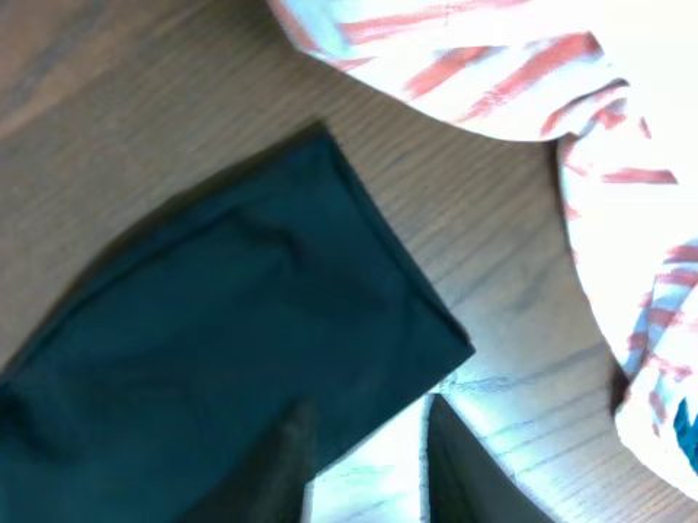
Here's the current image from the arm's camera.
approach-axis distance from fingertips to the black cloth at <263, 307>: 4.2 inches
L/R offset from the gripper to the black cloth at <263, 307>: left 1.8 inches
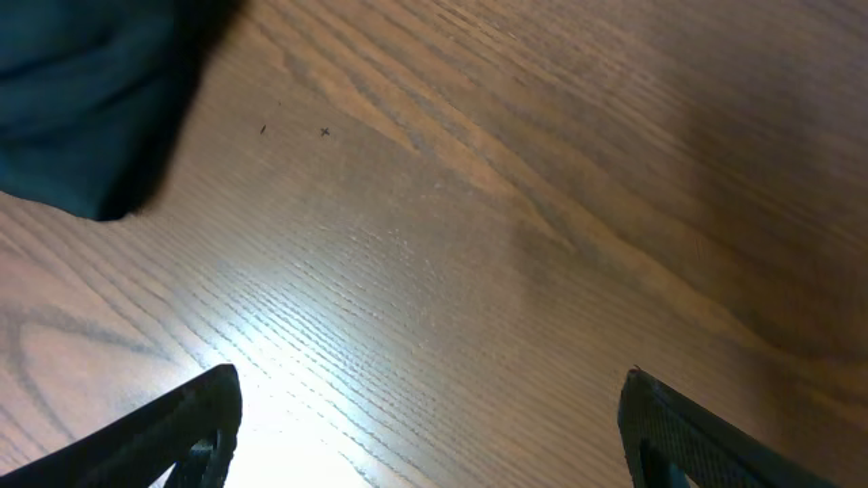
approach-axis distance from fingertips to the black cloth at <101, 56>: 8.0 inches
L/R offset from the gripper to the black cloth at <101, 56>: left 7.6 inches
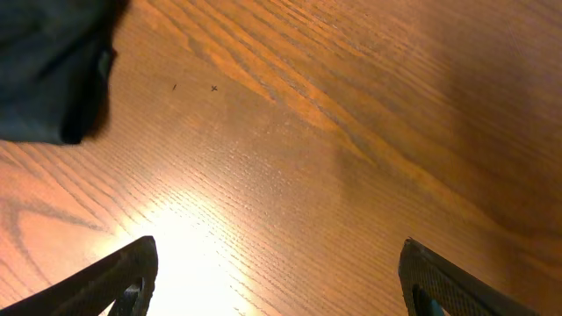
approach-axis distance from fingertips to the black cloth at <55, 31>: 8.8 inches
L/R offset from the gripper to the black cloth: left 8.5 inches
